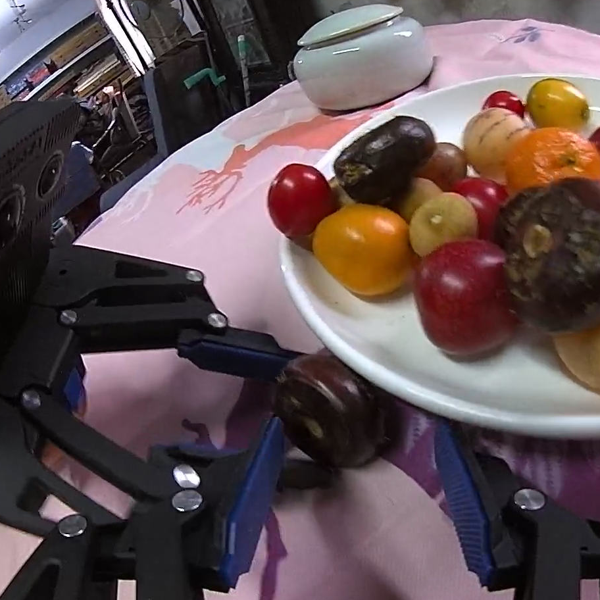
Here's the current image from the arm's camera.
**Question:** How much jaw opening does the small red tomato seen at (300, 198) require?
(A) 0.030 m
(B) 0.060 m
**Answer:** A

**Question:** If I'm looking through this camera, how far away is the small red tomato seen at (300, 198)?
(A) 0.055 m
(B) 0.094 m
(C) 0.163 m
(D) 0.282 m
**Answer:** C

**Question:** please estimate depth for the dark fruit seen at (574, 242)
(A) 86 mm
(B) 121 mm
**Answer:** A

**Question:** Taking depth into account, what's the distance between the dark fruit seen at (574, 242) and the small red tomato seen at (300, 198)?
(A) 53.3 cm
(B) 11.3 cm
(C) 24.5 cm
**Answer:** B

